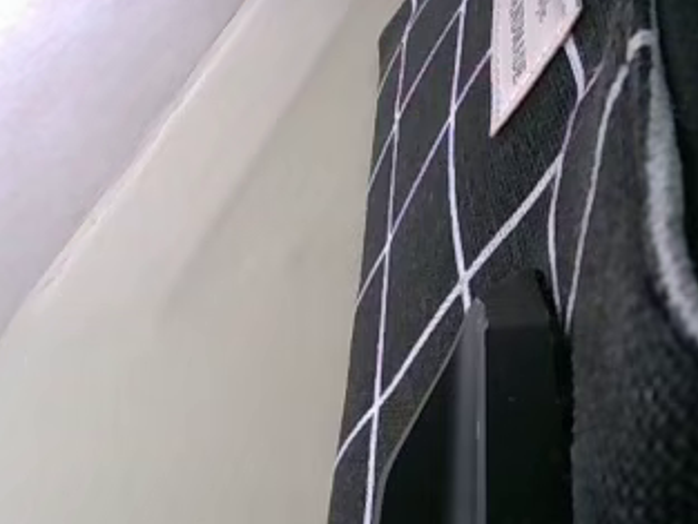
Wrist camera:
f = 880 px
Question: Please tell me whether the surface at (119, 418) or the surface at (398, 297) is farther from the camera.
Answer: surface at (119, 418)

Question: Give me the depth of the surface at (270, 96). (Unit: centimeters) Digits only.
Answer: 26.4

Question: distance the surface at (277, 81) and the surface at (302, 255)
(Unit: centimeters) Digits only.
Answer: 7.7

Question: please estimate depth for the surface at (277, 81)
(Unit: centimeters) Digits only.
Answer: 26.8

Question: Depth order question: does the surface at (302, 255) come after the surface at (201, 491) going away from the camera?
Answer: Yes.

